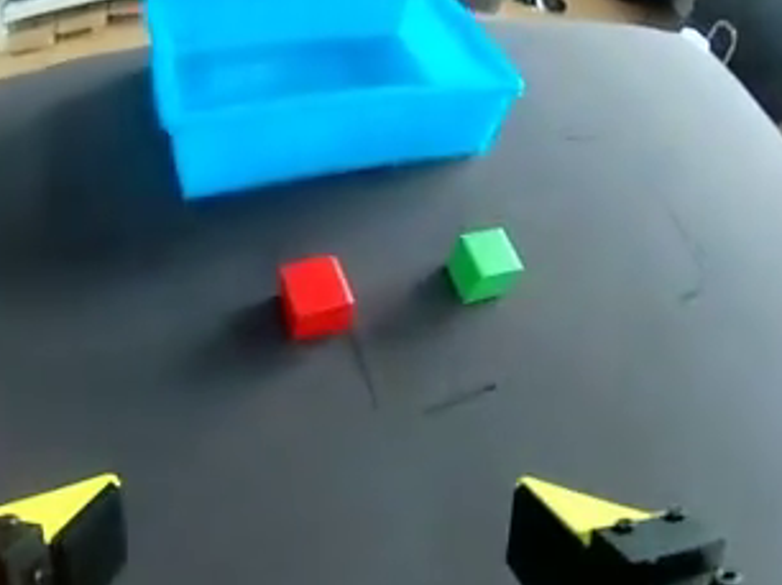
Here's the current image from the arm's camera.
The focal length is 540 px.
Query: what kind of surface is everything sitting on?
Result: it's a smooth dark grey surface with a few dark marks on it.
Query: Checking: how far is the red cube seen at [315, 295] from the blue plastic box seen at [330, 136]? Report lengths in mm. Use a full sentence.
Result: As the crow flies, the red cube seen at [315, 295] to the blue plastic box seen at [330, 136] is 103 millimetres.
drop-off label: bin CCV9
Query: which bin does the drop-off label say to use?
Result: the label says bin CCV9.
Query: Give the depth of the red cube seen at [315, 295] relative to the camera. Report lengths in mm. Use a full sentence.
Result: From the viewpoint of this photo, the red cube seen at [315, 295] is 269 millimetres away.
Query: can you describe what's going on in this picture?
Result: a gripper with yellow-topped black fingers is open over a dark grey surface. in front of it are a red cube and a green cube, with an open blue plastic box behind them. some blurry clutter shows past the far edge.
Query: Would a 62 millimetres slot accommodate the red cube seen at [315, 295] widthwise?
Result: Yes.
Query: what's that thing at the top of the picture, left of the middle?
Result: that's an open blue plastic box.
